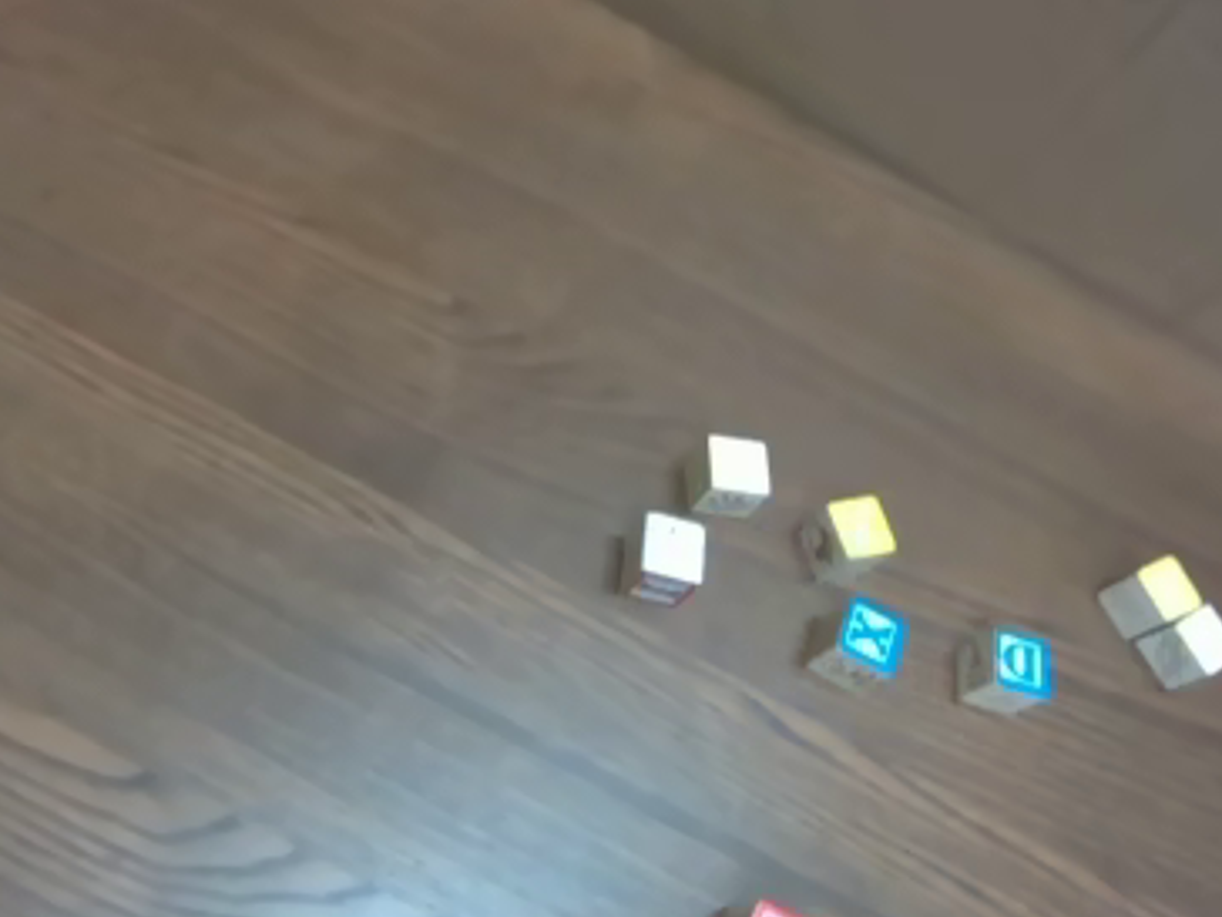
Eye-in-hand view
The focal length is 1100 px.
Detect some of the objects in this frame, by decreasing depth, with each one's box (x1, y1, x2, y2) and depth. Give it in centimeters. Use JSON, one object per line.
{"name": "white cube", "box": [1098, 554, 1202, 642], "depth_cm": 56.7}
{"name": "white cube", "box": [685, 433, 772, 517], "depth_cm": 52.2}
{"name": "white cube", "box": [621, 511, 705, 605], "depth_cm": 49.8}

